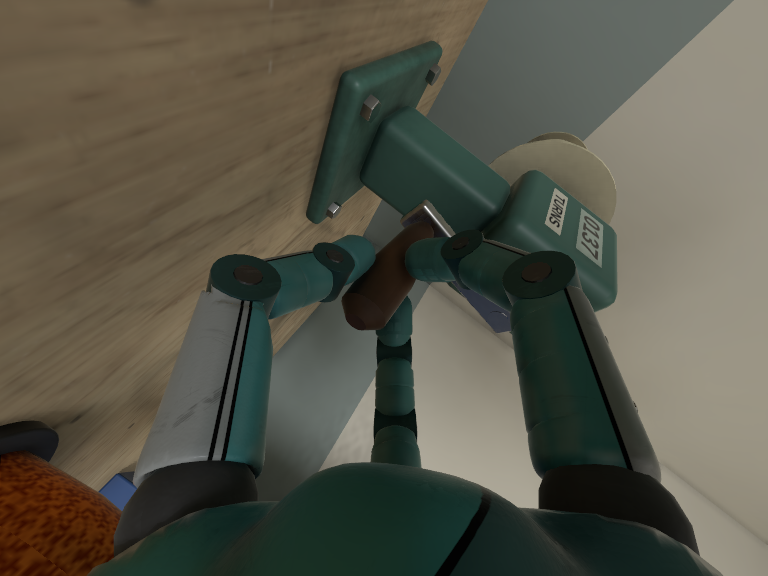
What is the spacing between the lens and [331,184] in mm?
195

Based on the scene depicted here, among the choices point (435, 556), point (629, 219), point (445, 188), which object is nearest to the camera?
point (435, 556)

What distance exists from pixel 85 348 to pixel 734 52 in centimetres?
65.5

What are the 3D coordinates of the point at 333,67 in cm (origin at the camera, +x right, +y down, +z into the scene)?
(-2.4, -10.3, 13.7)

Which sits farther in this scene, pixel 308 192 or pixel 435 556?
pixel 308 192

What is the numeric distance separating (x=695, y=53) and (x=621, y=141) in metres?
0.11

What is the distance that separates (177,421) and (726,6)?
607mm

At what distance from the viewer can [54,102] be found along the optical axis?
62 mm

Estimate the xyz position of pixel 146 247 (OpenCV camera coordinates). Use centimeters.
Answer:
(-9.0, -1.5, 11.1)

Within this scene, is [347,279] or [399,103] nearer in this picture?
[347,279]

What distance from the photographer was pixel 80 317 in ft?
0.35

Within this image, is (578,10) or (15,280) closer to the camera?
(15,280)

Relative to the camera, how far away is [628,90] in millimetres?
407

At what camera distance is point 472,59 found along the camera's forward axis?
0.47 meters

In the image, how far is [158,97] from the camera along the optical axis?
0.08 meters

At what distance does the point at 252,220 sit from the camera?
0.17 metres

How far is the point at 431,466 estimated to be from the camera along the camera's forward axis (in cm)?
61.4

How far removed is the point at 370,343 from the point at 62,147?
2.122ft

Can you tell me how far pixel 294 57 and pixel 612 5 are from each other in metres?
0.49

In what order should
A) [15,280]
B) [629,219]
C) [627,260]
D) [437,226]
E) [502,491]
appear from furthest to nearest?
[502,491] → [627,260] → [629,219] → [437,226] → [15,280]

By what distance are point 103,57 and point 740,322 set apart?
0.85 metres

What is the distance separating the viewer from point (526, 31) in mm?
417

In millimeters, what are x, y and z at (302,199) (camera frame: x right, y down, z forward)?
(-57, -62, 206)
